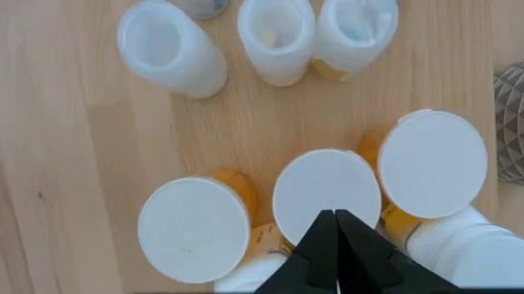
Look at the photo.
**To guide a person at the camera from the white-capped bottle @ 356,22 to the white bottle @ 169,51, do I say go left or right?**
Left

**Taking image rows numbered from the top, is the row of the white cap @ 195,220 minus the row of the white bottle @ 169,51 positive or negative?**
Positive

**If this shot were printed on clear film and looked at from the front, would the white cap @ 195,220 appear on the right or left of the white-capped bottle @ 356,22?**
Left

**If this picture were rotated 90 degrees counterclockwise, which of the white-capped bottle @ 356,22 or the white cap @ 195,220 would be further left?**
The white-capped bottle

